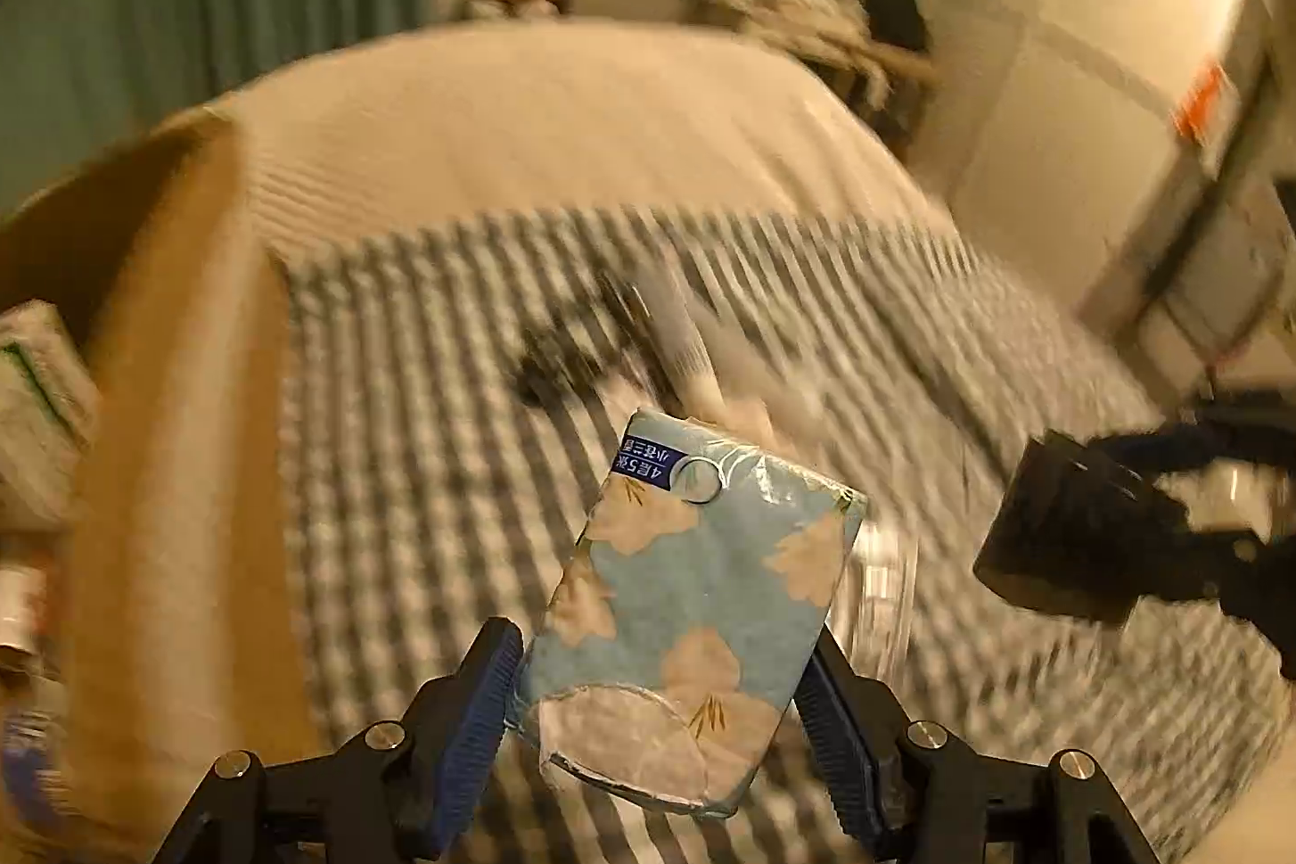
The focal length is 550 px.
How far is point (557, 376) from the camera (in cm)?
27.8
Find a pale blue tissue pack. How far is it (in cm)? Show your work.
Position in the image: (685, 613)
Opposite edges: (565, 569), (802, 670)
Size in pixels = √((802 - 565)² + (670 - 569)²) = 258 px
True size ≈ 5.1 cm
Depth = focal length · true size / size in pixels = 550 · 5.1 / 258 = 10.9 cm
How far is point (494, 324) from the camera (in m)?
0.286
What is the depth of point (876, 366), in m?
0.331
